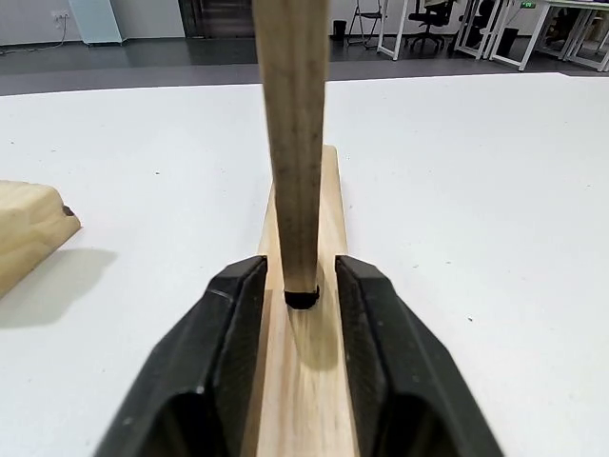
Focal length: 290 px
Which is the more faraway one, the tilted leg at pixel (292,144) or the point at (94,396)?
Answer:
Looks like the point at (94,396).
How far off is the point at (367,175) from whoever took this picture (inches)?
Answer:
About 7.1 in from the camera.
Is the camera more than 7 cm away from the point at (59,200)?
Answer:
yep
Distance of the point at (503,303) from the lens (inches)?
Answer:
It's 4.4 in away.
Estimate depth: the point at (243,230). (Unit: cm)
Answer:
Looks like 13.9 cm.
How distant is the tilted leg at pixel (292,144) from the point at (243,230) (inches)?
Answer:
Looks like 3.2 in.
